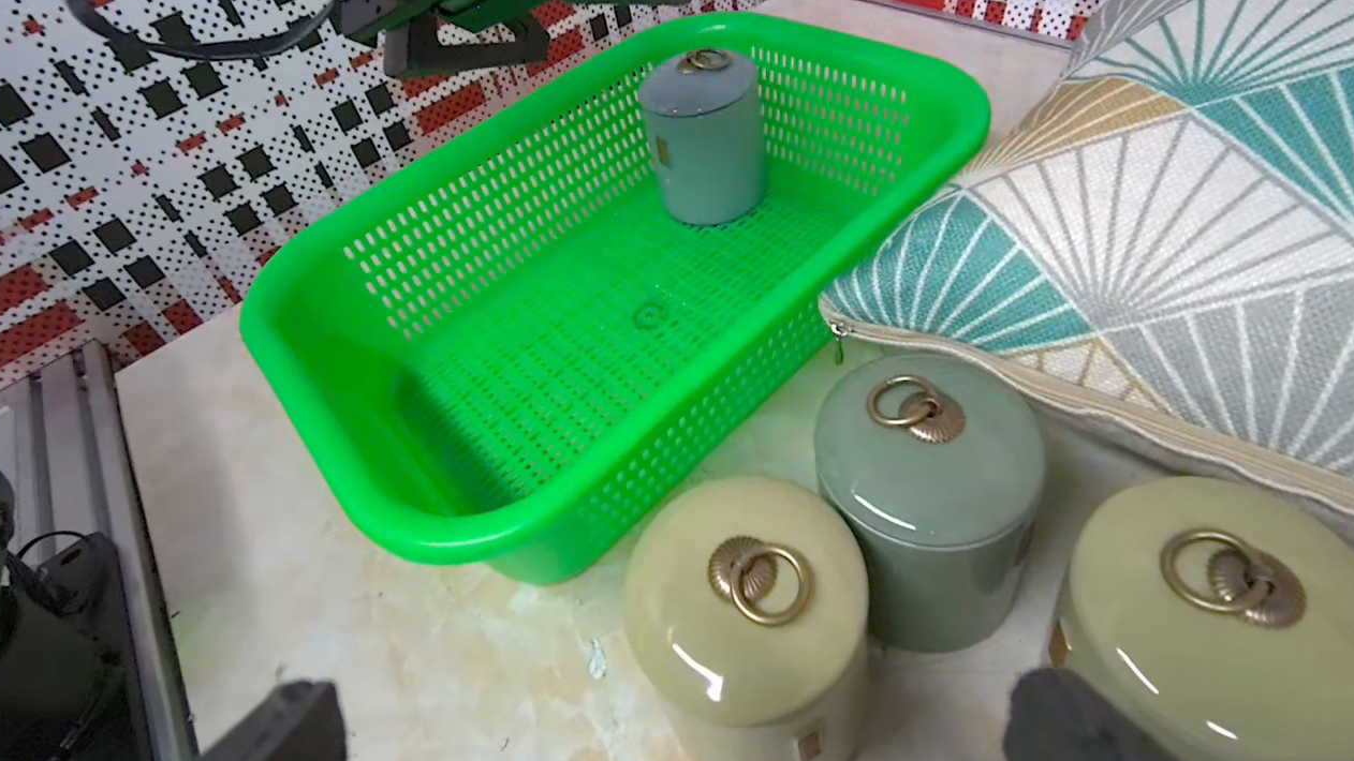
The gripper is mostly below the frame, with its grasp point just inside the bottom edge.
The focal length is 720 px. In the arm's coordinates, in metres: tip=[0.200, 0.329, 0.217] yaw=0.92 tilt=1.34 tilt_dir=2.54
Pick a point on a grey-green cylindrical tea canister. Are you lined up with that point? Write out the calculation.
Grey-green cylindrical tea canister: pixel (700, 103)
Where the gripper would land if it went straight down: below the picture
Gap right in the picture ≈ 0.003 m
Gap up in the picture ≈ 0.389 m
Picture right, in the arm's axes = (cos(yaw), sin(yaw)) = (cos(0.92), sin(0.92)) = (0.606, 0.796)
Picture up, in the arm's axes = (-sin(yaw), cos(yaw)) = (-0.796, 0.606)
Move = gap right × picture right + gap up × picture up = 0.003 × (0.606, 0.796) + 0.389 × (-0.796, 0.606) = (-0.308, 0.238) m
New position = tip + move = (0.200, 0.329) + (-0.308, 0.238) = (-0.108, 0.567) m
Distance to move = √((-0.308)² + 0.238²) = 0.389 m
Lined up (within 0.02 m)? 0.389 ≥ 0.02, so no
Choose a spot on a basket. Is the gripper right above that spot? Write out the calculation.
Basket: pixel (514, 344)
Where the gripper would land if it went straight down: below the picture
Gap right in the picture ≈ -0.134 m
Gap up in the picture ≈ 0.303 m
Picture right, in the arm's axes = (cos(yaw), sin(yaw)) = (cos(0.92), sin(0.92)) = (0.606, 0.796)
Picture up, in the arm's axes = (-sin(yaw), cos(yaw)) = (-0.796, 0.606)
Move = gap right × picture right + gap up × picture up = -0.134 × (0.606, 0.796) + 0.303 × (-0.796, 0.606) = (-0.322, 0.077) m
New position = tip + move = (0.200, 0.329) + (-0.322, 0.077) = (-0.122, 0.406) m
Distance to move = √((-0.322)² + 0.077²) = 0.331 m
Lined up (within 0.02 m)? 0.331 ≥ 0.02, so no
